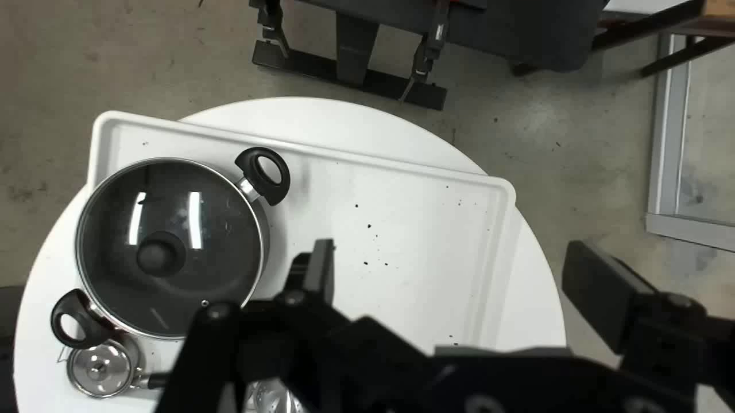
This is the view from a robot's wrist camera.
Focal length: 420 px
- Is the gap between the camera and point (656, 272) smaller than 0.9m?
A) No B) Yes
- A
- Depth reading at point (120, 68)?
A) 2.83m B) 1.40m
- B
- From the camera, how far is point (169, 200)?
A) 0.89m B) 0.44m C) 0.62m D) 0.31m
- C
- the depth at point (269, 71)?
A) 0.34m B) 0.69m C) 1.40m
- C
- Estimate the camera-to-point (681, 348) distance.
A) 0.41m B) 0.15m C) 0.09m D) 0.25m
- C
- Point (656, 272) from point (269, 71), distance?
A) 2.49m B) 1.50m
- B
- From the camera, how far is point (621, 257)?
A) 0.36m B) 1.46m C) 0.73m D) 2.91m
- B
